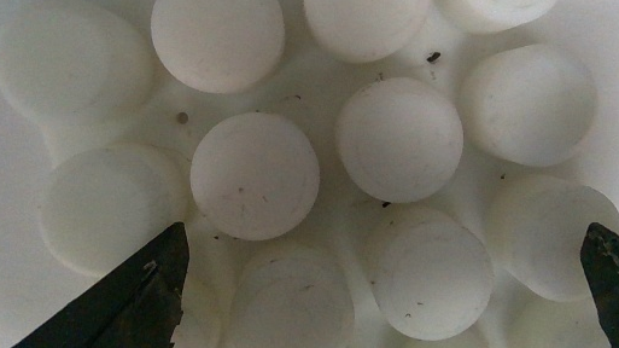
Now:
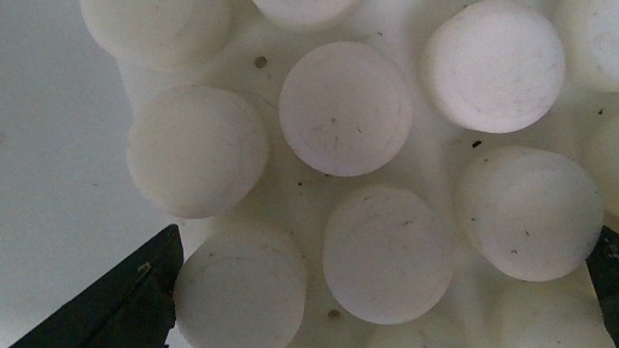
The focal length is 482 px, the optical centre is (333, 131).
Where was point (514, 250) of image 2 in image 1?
moved
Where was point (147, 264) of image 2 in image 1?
on the gripper
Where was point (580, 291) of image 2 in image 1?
moved
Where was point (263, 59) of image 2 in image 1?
moved
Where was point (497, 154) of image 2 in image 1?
moved
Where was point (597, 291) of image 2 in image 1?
on the gripper
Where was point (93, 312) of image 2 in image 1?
on the gripper
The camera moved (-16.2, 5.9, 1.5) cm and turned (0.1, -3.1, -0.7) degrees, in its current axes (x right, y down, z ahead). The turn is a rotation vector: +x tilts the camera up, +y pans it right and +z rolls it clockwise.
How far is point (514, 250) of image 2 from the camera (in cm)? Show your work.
In image 1: it moved, so can't triangulate
Estimated depth ≈ 9.1 cm
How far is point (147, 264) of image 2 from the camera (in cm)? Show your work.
In image 1: it moves with the camera, so can't triangulate
Estimated depth ≈ 8.6 cm
